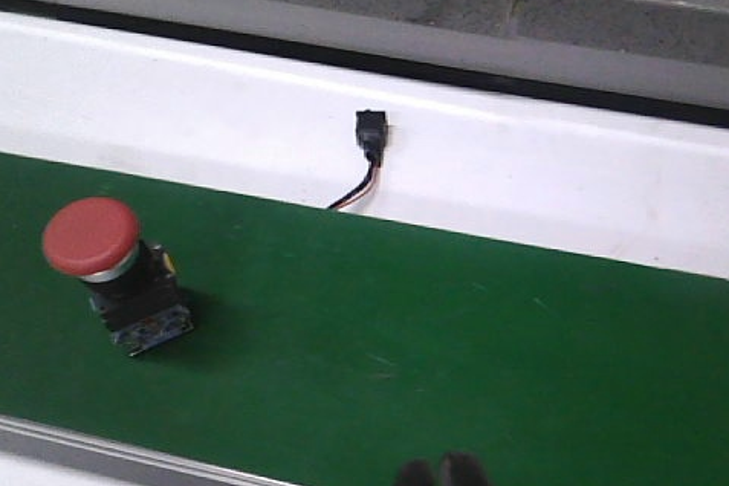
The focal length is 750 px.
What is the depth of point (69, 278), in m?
0.39
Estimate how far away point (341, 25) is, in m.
0.53
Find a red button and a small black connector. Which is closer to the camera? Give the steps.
Red button: pixel (93, 231), depth ≈ 30.0 cm
Small black connector: pixel (372, 123), depth ≈ 50.4 cm
Depths: 30.0 < 50.4
Closer: red button
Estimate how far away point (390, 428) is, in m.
0.34
